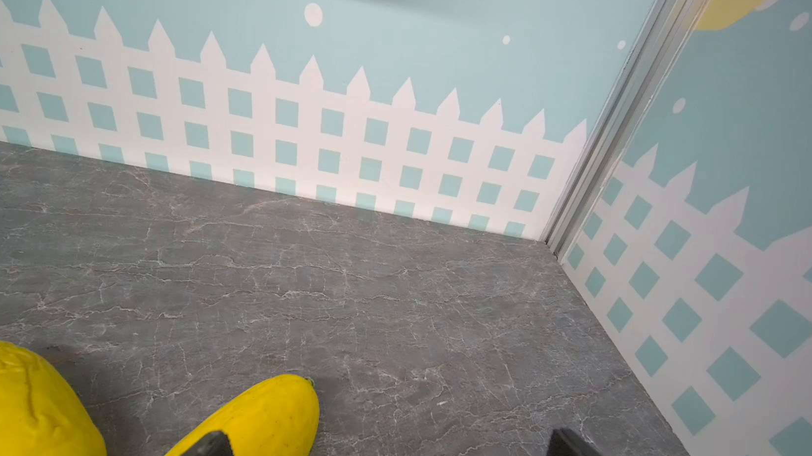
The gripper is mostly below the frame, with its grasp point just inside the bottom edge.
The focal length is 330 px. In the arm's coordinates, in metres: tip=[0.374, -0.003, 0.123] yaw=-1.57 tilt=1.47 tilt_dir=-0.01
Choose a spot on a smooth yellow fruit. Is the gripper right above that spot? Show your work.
Smooth yellow fruit: pixel (14, 443)
Going straight down, the gripper lands: below the image
Offset right in the image ~ -0.148 m
Offset up in the image ~ 0.029 m
Image right, in the arm's axes = (cos(yaw), sin(yaw)) = (cos(-1.57), sin(-1.57)) = (0.001, -1.000)
Image up, in the arm's axes = (-sin(yaw), cos(yaw)) = (1.000, 0.001)
Move = offset right * image right + offset up * image up = -0.148 * (0.001, -1.000) + 0.029 * (1.000, 0.001) = (0.029, 0.148) m
Goal = tip + move = (0.374, -0.003) + (0.029, 0.148) = (0.403, 0.145) m
Distance to move = sqrt(0.029**2 + 0.148**2) = 0.151 m
Lined up (within 0.02 m)? 0.151 >= 0.02, so no
